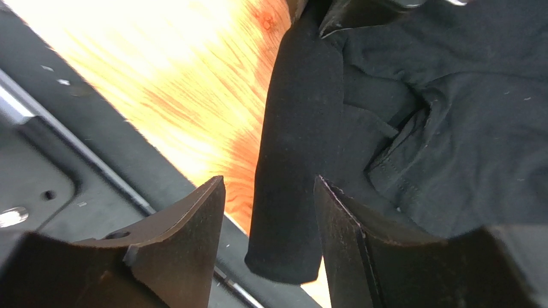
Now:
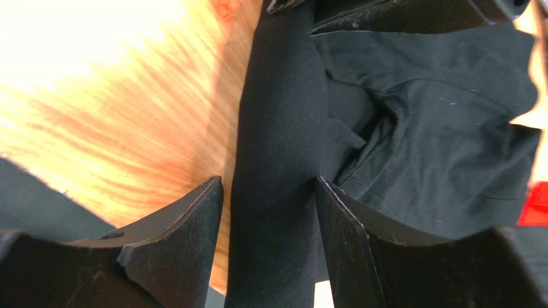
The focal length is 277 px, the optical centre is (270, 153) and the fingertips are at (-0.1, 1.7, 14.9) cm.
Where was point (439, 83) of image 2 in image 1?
[501, 76]
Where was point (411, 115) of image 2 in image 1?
[450, 106]
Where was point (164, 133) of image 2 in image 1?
[219, 113]
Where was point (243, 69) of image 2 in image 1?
[272, 68]
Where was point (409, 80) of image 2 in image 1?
[453, 73]
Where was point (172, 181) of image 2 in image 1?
[223, 148]
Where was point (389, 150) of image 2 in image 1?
[422, 140]
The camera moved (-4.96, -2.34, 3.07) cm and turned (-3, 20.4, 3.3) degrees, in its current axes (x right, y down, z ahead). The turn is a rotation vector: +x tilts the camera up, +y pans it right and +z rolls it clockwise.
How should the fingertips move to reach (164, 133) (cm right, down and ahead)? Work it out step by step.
Same point in image 1: (219, 113)
Lens distortion: small
Without the rotation = (219, 113) rotated by (3, -20.4, -3.3) degrees = (100, 97)
Parallax in x = 100 - 164 = -64 px
Pixels from centre = 100 - 270 = -170 px
Depth = (focal length * move right - pixels from centre * move ahead) / parallax = (277 * (-4.96) - (-170) * 3.07) / (-64) = (-1373.92 - (-521.9)) / (-64) = -852.02 / (-64) = 13.3 cm
Right of the camera = (x - centre x) * depth / focal length = (164 - 270) * 13.3 / 277 = -5.1 cm
Down from the camera = (y - centre y) * depth / focal length = (133 - 153) * 13.3 / 277 = -1.0 cm
From the fingertips = (right, down, depth) - fingertips = (-5.1, -1.0, 13.3) - (-0.1, 1.7, 14.9) = (-5.0, -2.7, -1.6) cm
If I closed now, would that point be between the fingertips? no
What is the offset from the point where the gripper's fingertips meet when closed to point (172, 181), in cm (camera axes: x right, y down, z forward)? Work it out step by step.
Same point in image 1: (223, 148)
Lens distortion: small
Without the rotation = (223, 148) rotated by (3, -20.4, -3.3) degrees = (109, 138)
Parallax in x = 109 - 172 = -63 px
Pixels from centre = 109 - 270 = -161 px
Depth = (focal length * move right - pixels from centre * move ahead) / parallax = (277 * (-4.96) - (-161) * 3.07) / (-63) = (-1373.92 - (-494.27)) / (-63) = -879.65 / (-63) = 14.0 cm
Right of the camera = (x - centre x) * depth / focal length = (172 - 270) * 14.0 / 277 = -5.0 cm
Down from the camera = (y - centre y) * depth / focal length = (181 - 153) * 14.0 / 277 = 1.4 cm
From the fingertips = (right, down, depth) - fingertips = (-5.0, 1.4, 14.0) - (-0.1, 1.7, 14.9) = (-4.9, -0.3, -0.9) cm
If I closed now, would that point be between the fingertips? maybe
